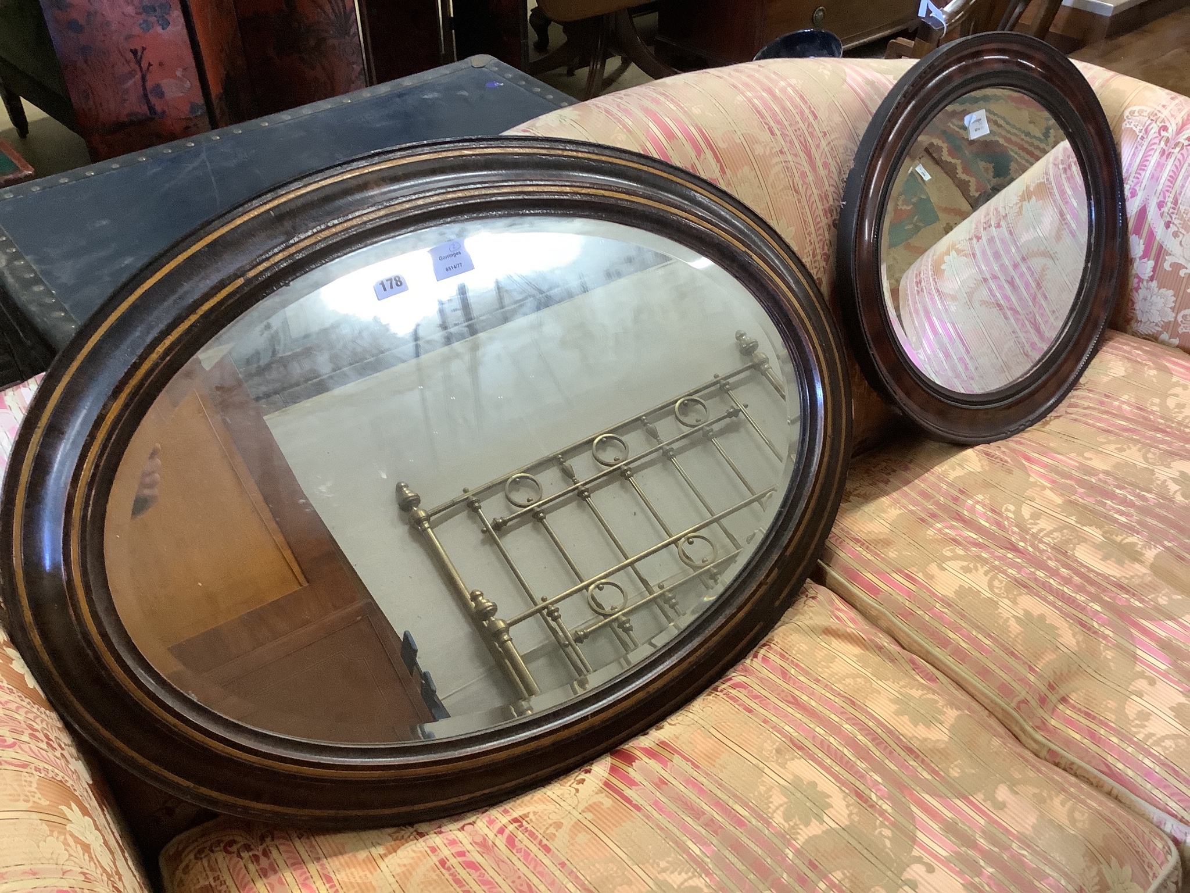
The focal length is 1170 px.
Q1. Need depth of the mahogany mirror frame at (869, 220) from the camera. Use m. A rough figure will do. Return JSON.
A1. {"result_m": 1.6}

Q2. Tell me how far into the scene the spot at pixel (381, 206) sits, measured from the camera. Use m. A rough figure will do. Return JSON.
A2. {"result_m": 1.2}

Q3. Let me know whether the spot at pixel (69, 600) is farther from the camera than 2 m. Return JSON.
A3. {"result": false}

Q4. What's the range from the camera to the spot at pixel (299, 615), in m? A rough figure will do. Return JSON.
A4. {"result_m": 1.2}

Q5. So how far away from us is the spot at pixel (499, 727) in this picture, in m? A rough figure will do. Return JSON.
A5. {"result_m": 1.3}

